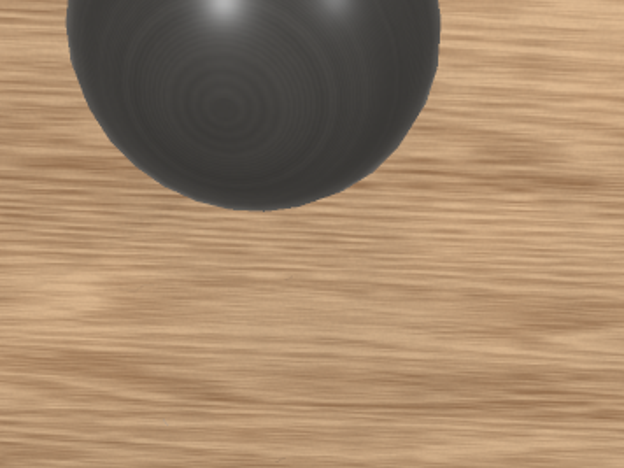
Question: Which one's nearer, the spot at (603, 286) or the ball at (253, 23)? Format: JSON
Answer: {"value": "ball at (253, 23)"}

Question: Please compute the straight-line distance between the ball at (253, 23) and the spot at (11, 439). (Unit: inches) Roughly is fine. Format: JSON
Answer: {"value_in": 6}

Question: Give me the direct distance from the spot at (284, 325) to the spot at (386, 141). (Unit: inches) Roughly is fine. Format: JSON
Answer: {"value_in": 3}

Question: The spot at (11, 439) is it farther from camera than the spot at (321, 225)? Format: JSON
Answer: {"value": true}

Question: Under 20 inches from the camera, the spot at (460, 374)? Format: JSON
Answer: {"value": true}

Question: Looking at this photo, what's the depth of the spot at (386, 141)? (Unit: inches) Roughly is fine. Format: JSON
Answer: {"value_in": 5}

